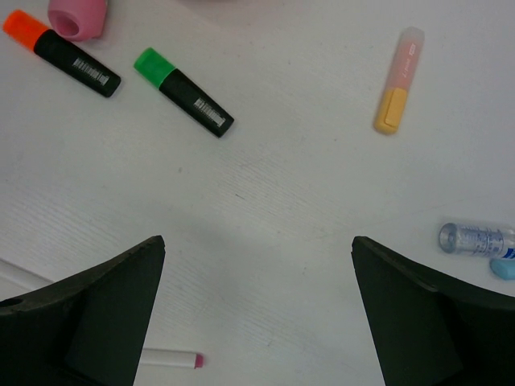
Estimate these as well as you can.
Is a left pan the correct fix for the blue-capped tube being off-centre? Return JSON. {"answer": "no"}
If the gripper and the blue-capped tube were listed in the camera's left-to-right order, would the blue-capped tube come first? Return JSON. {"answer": "no"}
